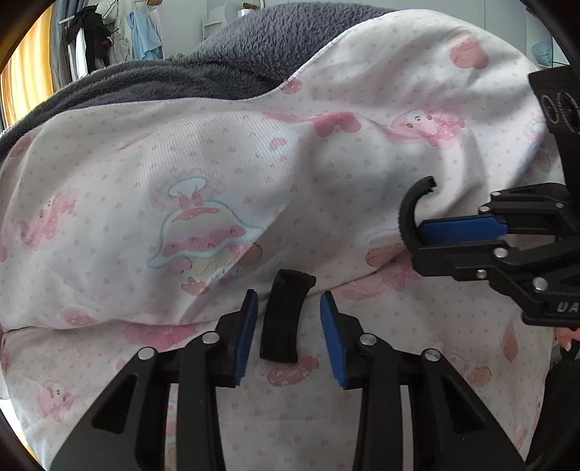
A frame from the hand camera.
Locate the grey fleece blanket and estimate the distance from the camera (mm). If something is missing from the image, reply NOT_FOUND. (217,73), 156 millimetres
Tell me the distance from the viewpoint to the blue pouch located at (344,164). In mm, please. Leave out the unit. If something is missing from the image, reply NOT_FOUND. NOT_FOUND
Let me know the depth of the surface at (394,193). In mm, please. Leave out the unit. 118
